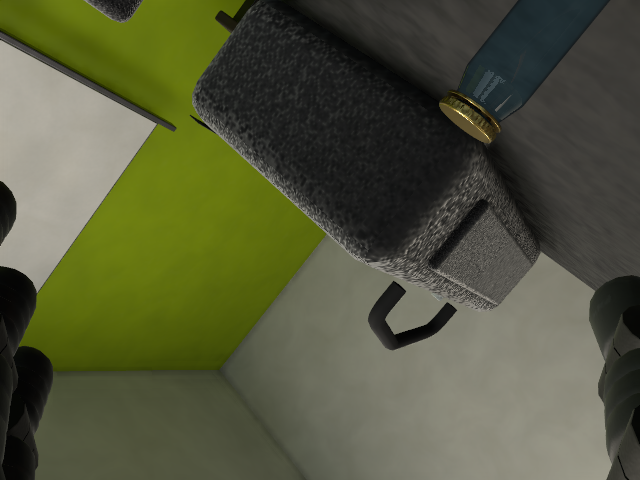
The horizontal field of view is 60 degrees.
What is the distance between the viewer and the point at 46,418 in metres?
3.318

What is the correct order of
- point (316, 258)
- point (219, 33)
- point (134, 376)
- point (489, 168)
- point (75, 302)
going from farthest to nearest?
point (316, 258), point (134, 376), point (75, 302), point (219, 33), point (489, 168)

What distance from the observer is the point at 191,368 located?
193.79 inches

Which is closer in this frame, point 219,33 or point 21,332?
point 21,332

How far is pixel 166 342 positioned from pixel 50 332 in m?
1.072

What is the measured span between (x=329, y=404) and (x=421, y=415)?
0.804m

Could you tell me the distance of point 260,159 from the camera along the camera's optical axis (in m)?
0.831

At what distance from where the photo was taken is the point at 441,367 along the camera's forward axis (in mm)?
4356

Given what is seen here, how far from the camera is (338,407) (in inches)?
184.15

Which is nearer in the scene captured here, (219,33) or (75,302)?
(219,33)

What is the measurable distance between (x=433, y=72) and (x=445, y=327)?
3963 millimetres

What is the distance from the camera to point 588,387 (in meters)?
3.872

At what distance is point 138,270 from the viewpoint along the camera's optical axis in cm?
365.4

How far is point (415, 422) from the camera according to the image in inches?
171.78

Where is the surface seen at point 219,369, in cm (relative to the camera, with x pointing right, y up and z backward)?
(-95.8, -123.5, -529.2)

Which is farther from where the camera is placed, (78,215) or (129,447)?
(129,447)

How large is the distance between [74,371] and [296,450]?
1.977m

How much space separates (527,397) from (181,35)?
333.7cm

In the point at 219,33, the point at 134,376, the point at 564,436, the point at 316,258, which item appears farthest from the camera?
the point at 316,258

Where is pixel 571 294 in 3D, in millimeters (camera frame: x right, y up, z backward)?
(1830, -397, -4038)

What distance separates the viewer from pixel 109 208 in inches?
124.59

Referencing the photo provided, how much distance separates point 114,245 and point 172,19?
4.589 ft

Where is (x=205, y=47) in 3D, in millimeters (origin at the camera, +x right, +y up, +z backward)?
(-603, 1015, -2925)
